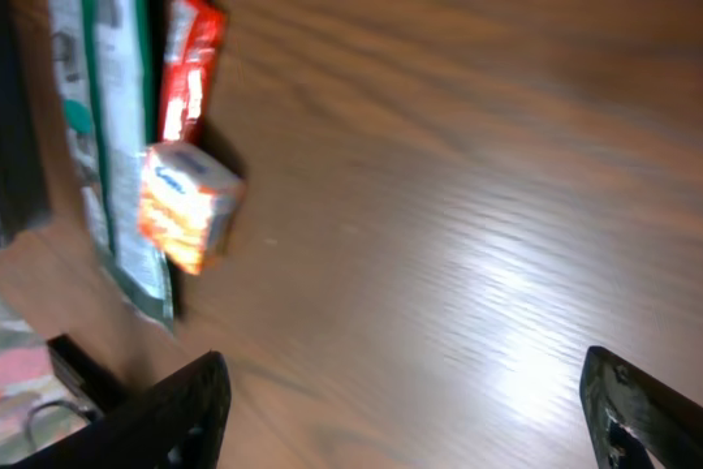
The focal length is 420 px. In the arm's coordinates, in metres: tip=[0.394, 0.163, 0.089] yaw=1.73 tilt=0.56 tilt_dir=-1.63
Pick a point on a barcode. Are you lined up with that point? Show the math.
Barcode: pixel (175, 33)
Going straight down, the gripper lands at: (524, 254)
Gap right in the image ≈ -0.207 m
Gap up in the image ≈ 0.097 m
Image right, in the arm's axes = (cos(yaw), sin(yaw)) = (cos(1.73), sin(1.73)) = (-0.159, 0.987)
Image up, in the arm's axes = (-sin(yaw), cos(yaw)) = (-0.987, -0.159)
Move = gap right * image right + gap up * image up = -0.207 * (-0.159, 0.987) + 0.097 * (-0.987, -0.159) = (-0.063, -0.220) m
Goal = tip + move = (0.394, 0.163) + (-0.063, -0.220) = (0.331, -0.057) m
Distance to move = sqrt((-0.063)^2 + (-0.220)^2) = 0.229 m
Lined up (within 0.02 m)? 0.229 >= 0.02, so no
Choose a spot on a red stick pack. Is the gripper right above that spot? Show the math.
Red stick pack: pixel (198, 21)
Going straight down, the gripper lands at: (524, 254)
Gap right in the image ≈ -0.187 m
Gap up in the image ≈ 0.102 m
Image right, in the arm's axes = (cos(yaw), sin(yaw)) = (cos(1.73), sin(1.73)) = (-0.159, 0.987)
Image up, in the arm's axes = (-sin(yaw), cos(yaw)) = (-0.987, -0.159)
Move = gap right * image right + gap up * image up = -0.187 * (-0.159, 0.987) + 0.102 * (-0.987, -0.159) = (-0.071, -0.201) m
Goal = tip + move = (0.394, 0.163) + (-0.071, -0.201) = (0.323, -0.038) m
Distance to move = sqrt((-0.071)^2 + (-0.201)^2) = 0.213 m
Lined up (within 0.02 m)? 0.213 >= 0.02, so no
